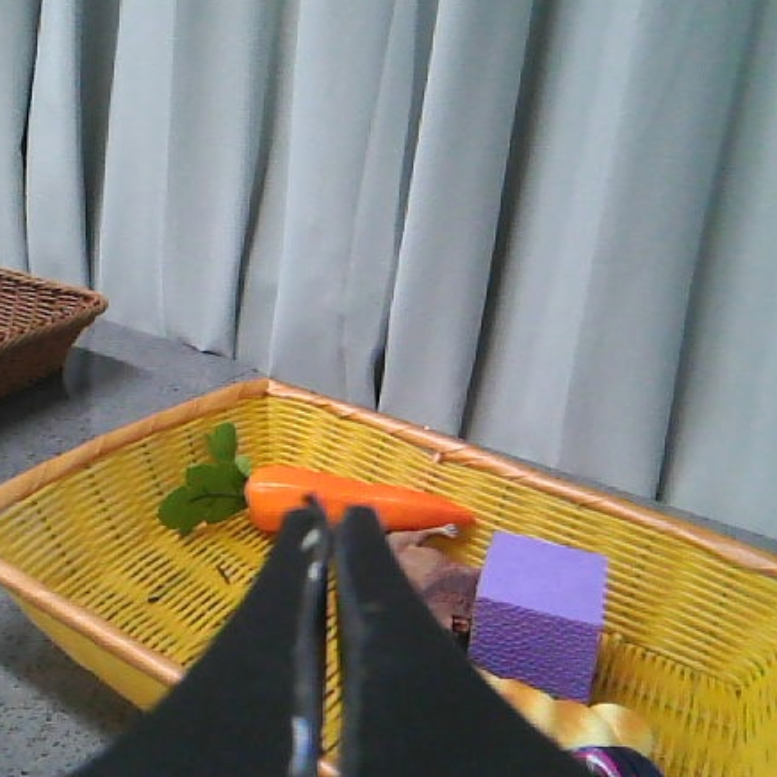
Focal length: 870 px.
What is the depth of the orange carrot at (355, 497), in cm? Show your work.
Physical span ≈ 11.9 cm
Edge pixels: (246, 499), (439, 496)
Apparent span = √((439 − 246)² + (499 − 496)²) = 193 px
Distance = focal length × physical span ÷ apparent span = 870 × 11.9 ÷ 193 = 53.6 cm
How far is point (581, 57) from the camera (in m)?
0.65
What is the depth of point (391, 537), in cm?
51.4
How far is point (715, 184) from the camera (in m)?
0.64
